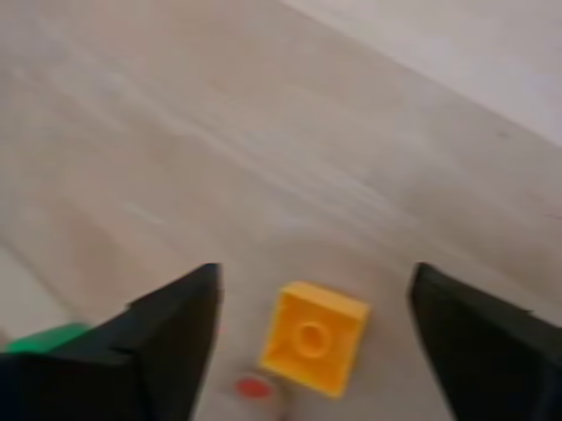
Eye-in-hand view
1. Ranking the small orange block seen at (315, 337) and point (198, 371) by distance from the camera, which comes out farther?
small orange block seen at (315, 337)
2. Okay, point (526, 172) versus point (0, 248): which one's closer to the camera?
point (526, 172)
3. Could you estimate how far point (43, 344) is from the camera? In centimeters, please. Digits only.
19.6
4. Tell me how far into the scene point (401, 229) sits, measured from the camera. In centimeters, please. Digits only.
15.0
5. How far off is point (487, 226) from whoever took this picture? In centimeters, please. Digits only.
14.0
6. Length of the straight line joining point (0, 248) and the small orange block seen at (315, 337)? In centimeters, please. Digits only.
20.4
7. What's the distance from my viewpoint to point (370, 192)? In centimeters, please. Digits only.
15.4
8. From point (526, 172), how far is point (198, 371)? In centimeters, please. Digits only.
12.8
